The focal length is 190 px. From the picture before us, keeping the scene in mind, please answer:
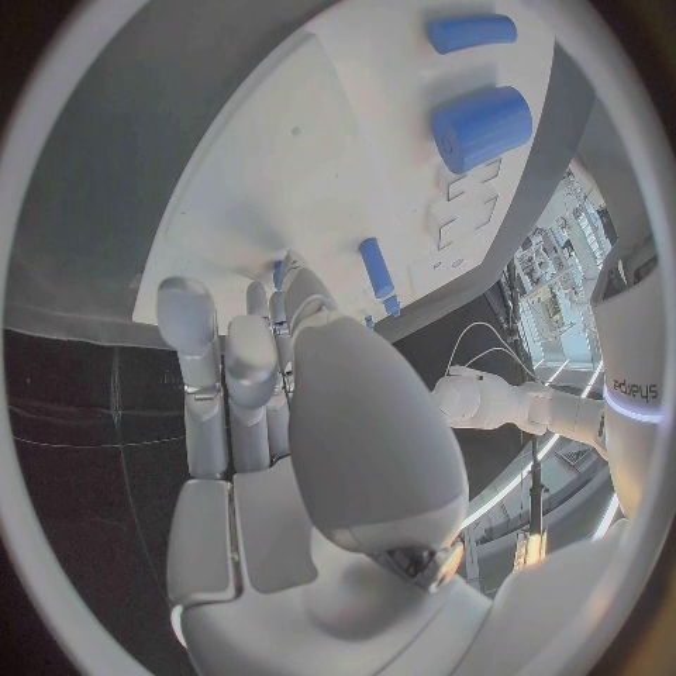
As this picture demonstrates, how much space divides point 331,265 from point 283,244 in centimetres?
5.6

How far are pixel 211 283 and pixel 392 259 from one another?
18.6 centimetres

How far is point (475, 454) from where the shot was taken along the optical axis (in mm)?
653

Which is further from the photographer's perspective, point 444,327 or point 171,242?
point 444,327

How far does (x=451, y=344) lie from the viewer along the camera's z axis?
659 mm

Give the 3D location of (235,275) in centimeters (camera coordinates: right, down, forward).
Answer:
(-8.3, -4.3, 15.0)

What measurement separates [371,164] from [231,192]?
8.3 centimetres

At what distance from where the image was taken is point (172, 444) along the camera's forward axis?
1.632 feet

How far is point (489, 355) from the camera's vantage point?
0.602 m

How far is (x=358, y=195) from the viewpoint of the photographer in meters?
0.116

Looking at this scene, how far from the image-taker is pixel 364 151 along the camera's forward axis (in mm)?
90

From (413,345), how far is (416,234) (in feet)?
1.963

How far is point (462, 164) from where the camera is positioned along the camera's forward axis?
0.238 feet

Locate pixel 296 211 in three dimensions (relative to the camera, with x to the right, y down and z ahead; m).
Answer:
(-0.023, -0.065, 0.112)

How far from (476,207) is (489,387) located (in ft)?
1.101

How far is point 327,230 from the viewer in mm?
135

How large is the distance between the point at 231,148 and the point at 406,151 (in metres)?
0.102

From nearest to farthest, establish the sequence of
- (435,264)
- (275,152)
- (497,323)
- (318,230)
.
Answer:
(275,152) < (318,230) < (435,264) < (497,323)

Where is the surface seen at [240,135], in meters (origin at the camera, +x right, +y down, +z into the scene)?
(-0.042, -0.075, 0.063)

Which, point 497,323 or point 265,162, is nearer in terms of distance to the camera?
point 265,162

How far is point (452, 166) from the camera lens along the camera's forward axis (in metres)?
0.082

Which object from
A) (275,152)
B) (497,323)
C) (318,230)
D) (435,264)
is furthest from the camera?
(497,323)
